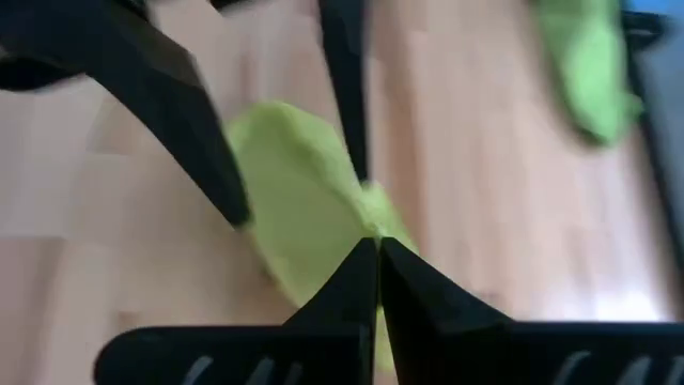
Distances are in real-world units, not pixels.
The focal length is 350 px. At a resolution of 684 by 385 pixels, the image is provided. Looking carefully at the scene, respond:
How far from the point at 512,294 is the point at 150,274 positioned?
1.115 ft

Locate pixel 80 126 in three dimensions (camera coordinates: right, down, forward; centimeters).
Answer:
(-22.3, -5.6, 28.9)

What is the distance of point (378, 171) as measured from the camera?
35.3 cm

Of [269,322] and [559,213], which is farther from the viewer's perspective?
[559,213]

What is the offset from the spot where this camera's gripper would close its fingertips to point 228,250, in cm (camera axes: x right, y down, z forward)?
(-11.1, 3.0, 18.6)

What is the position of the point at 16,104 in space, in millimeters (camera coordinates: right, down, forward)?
(-269, -73, 281)

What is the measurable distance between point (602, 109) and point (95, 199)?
56.2cm

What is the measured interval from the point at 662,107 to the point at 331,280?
60.5 centimetres

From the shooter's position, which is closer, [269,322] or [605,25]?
[269,322]

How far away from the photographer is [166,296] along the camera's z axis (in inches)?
10.77

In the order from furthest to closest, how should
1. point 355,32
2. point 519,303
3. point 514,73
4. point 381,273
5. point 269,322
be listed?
point 514,73 > point 519,303 > point 269,322 > point 355,32 > point 381,273

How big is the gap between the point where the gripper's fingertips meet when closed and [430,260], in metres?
0.25

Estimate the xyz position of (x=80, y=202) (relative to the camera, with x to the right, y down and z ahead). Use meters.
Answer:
(-0.212, 0.007, 0.275)

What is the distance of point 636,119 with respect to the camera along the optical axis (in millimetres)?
469

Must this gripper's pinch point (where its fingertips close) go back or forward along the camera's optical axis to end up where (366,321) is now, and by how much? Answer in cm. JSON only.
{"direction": "back", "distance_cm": 5.0}

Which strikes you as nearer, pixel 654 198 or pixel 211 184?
pixel 211 184

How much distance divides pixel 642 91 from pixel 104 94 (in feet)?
2.12

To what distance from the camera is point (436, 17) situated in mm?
431

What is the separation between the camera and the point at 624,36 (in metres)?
0.49

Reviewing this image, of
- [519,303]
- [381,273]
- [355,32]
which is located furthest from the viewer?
[519,303]

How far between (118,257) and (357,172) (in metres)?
0.24

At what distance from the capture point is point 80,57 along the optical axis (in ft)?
0.28

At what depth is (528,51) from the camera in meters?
0.46

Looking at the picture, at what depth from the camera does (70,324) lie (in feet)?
0.83

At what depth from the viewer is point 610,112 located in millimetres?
440

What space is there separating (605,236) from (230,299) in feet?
1.39

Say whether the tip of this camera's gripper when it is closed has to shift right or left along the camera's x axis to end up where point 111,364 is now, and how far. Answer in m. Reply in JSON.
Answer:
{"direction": "left", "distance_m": 0.035}
